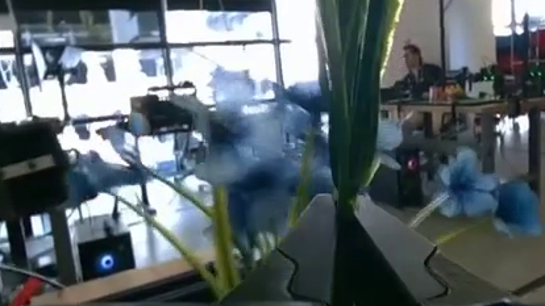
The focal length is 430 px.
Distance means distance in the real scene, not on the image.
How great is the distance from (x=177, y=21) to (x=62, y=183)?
4.139 m

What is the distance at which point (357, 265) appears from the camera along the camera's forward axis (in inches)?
3.50

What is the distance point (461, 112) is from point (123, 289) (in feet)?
9.267

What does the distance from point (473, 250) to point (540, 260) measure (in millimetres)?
361

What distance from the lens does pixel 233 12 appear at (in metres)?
4.254

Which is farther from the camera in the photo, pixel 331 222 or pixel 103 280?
pixel 103 280

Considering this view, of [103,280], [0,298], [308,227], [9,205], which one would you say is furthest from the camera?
[103,280]

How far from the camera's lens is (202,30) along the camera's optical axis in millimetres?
4230

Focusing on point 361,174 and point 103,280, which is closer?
point 361,174

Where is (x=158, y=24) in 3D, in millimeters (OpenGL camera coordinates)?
(-1076, 1233, -4142)

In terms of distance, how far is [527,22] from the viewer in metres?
4.345

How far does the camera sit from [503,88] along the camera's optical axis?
3031 millimetres

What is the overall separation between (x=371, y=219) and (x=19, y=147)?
12.07 inches

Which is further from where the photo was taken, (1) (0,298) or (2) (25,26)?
(2) (25,26)

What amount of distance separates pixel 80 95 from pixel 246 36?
64.28 inches

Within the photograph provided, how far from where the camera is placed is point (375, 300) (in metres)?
0.076

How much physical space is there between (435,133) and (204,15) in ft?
8.092

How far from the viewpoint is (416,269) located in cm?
6.5

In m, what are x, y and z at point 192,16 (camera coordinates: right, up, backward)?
(-0.765, 1.334, -4.200)

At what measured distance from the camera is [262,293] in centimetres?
6.1

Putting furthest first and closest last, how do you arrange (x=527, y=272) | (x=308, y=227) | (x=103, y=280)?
(x=527, y=272), (x=103, y=280), (x=308, y=227)

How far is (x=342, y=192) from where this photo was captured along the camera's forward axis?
0.102 m

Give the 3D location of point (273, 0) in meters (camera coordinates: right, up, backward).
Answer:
(0.014, 1.536, -4.272)
